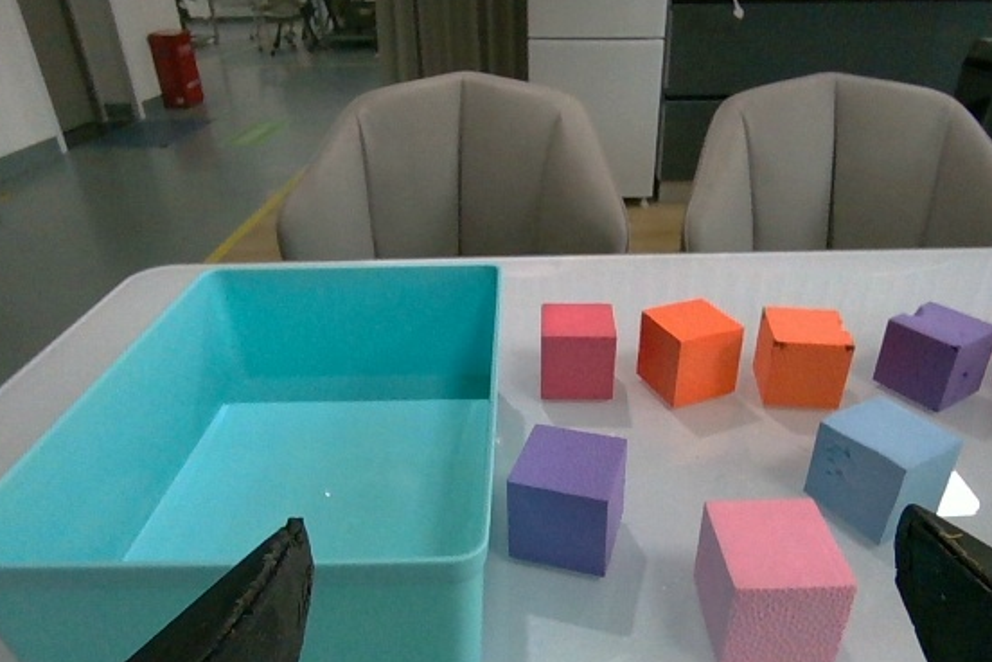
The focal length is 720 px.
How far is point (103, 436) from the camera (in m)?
0.421
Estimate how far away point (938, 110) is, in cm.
103.6
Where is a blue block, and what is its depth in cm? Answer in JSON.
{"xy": [879, 466], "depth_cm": 41.9}
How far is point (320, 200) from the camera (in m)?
0.990
